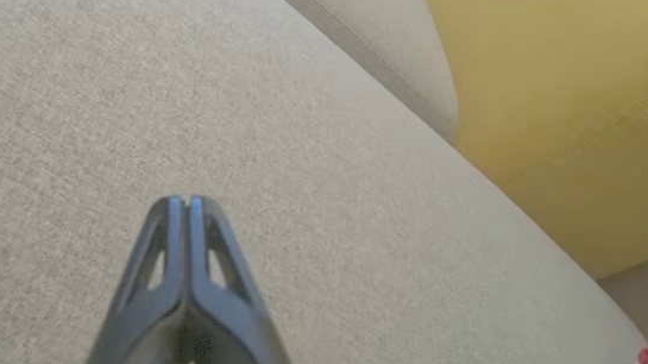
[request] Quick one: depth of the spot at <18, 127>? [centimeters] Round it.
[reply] 18 centimeters, roughly.
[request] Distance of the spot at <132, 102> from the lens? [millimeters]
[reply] That's 236 millimeters.
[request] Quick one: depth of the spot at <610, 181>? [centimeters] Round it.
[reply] 83 centimeters, roughly.
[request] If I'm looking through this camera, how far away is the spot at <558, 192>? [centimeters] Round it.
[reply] About 84 centimeters from the camera.
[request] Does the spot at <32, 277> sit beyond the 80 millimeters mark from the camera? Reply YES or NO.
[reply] YES
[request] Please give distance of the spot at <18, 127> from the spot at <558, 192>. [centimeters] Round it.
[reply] Approximately 77 centimeters.
